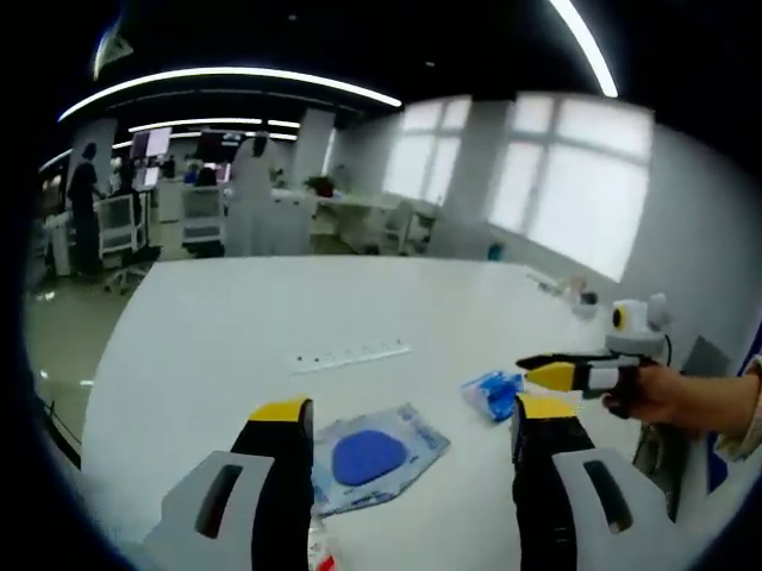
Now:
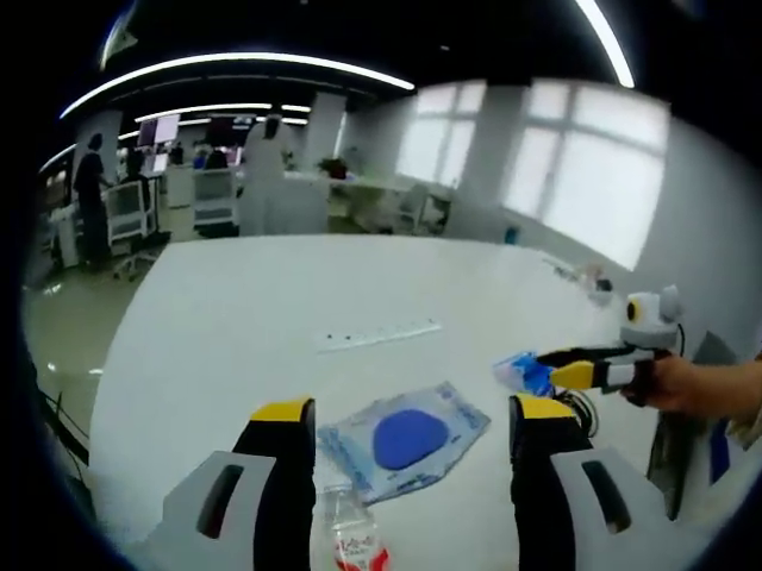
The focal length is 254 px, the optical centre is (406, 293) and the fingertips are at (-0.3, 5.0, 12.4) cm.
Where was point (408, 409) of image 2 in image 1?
[369, 430]
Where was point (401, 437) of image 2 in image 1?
[360, 455]
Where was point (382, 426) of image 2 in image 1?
[341, 445]
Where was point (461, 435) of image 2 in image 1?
[419, 456]
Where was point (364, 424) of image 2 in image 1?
[324, 442]
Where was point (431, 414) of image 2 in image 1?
[391, 435]
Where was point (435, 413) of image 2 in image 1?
[394, 434]
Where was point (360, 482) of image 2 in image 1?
[317, 495]
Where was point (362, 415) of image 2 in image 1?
[323, 434]
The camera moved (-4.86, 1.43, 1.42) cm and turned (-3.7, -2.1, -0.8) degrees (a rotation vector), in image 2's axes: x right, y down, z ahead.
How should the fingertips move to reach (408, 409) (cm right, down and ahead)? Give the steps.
Same point in image 1: (369, 430)
Lens distortion: too large to triangulate
Depth by eye ≈ 32.8 cm
Right of the camera ≈ 0.4 cm
Down from the camera ≈ 16.2 cm
From the fingertips = (right, down, depth) − fingertips = (0.4, 16.2, 32.8) − (-0.3, 5.0, 12.4) = (0.7, 11.2, 20.4) cm
Between the fingers? no
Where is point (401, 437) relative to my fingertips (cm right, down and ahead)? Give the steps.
Same point in image 1: (360, 455)
Lens distortion: too large to triangulate
Depth by eye ≈ 28.7 cm
Right of the camera ≈ -0.6 cm
Down from the camera ≈ 18.3 cm
From the fingertips = (right, down, depth) − fingertips = (-0.6, 18.3, 28.7) − (-0.3, 5.0, 12.4) = (-0.3, 13.3, 16.3) cm
Between the fingers? no
